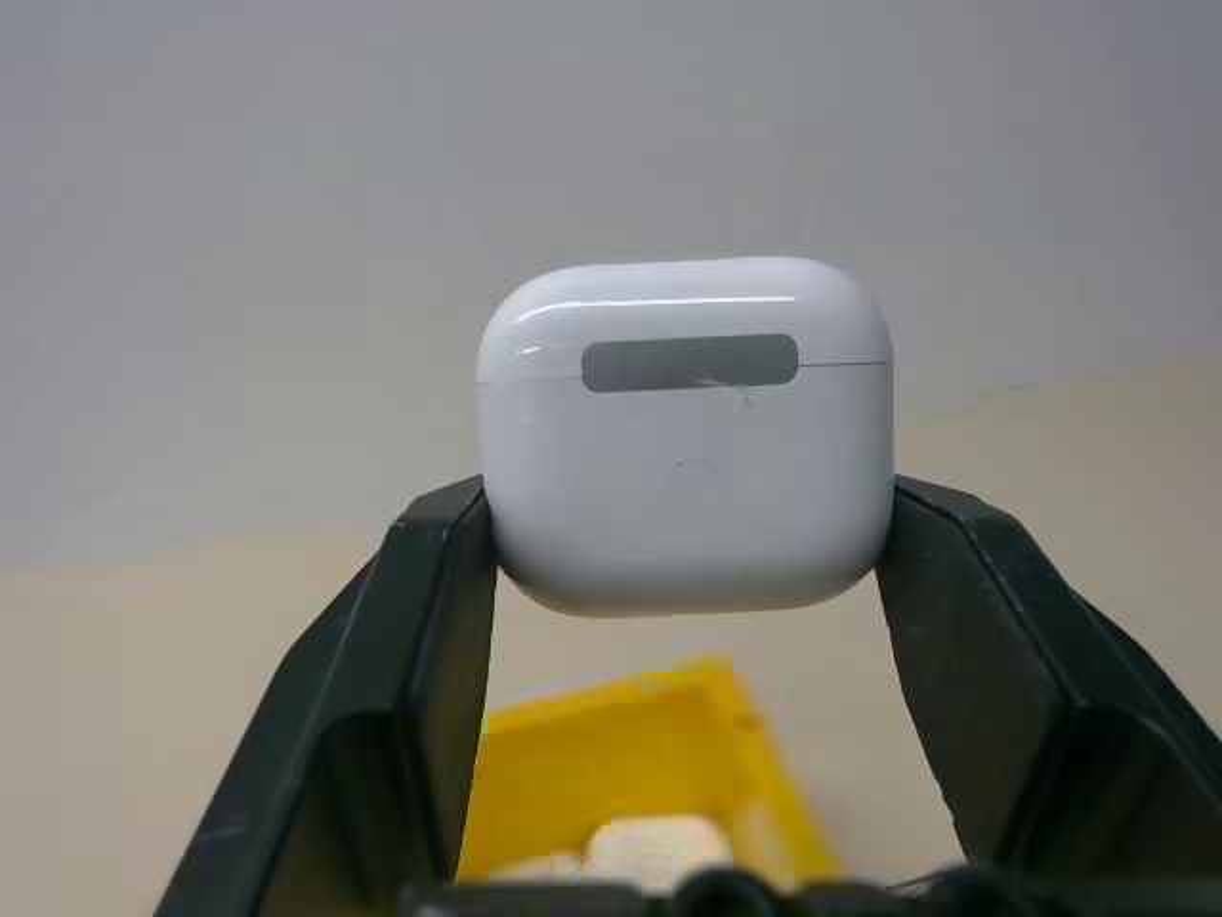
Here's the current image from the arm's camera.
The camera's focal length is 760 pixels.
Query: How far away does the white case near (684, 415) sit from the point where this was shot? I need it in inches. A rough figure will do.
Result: 3 inches, roughly.
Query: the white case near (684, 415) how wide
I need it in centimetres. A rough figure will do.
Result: I'd say 5 centimetres.
